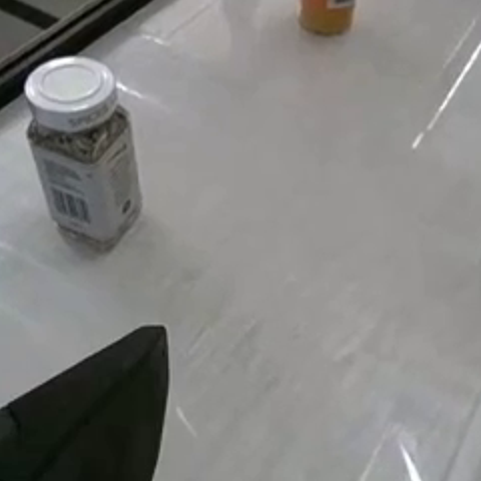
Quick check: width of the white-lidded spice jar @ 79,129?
0.053 m or so.
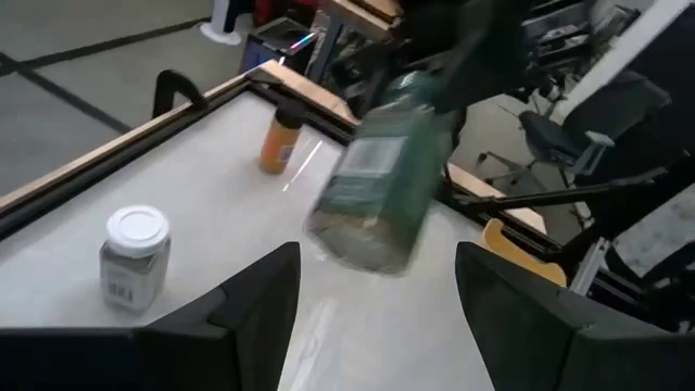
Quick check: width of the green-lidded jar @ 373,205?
0.048 m or so.
